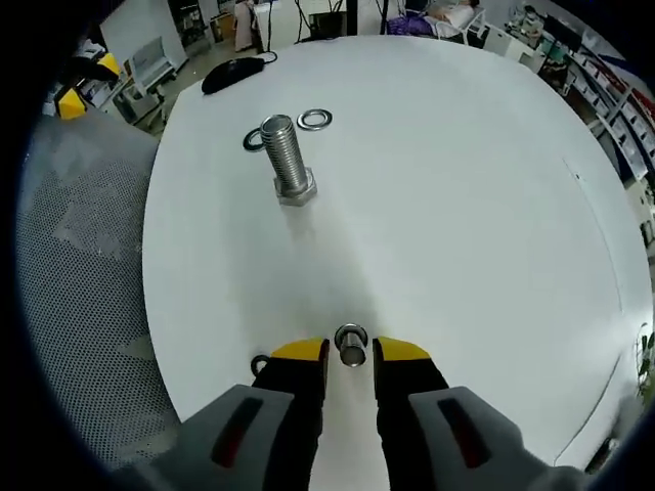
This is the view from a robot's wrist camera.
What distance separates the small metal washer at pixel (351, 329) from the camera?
~125 mm

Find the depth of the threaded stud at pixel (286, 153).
~114 mm

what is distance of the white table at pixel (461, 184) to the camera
~163 mm

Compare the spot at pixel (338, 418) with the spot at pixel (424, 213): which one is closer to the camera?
the spot at pixel (338, 418)

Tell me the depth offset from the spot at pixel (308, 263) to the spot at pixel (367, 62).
~104 mm

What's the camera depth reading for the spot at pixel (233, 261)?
~144 mm

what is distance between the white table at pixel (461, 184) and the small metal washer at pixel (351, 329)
~148 mm

